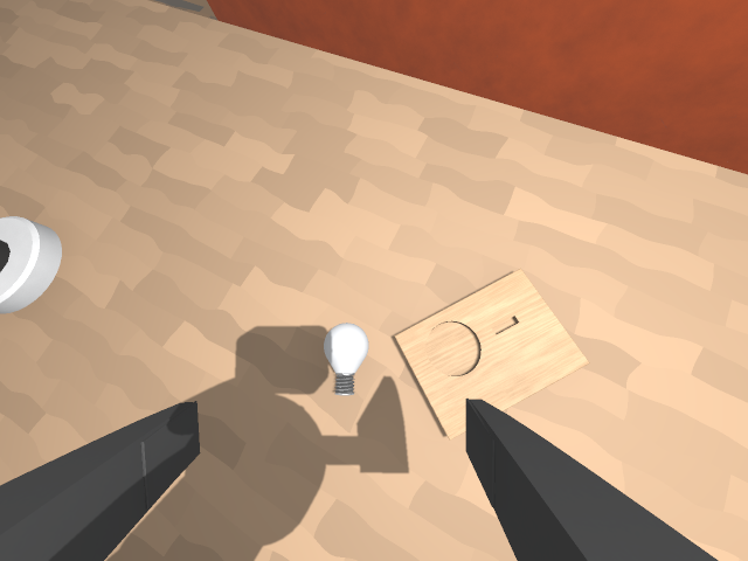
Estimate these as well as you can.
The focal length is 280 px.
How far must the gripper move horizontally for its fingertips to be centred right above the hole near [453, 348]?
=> 6.4 cm
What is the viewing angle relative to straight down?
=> 17 degrees
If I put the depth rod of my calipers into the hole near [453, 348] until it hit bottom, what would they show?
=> 0.6 cm
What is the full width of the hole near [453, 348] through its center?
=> 3.7 cm
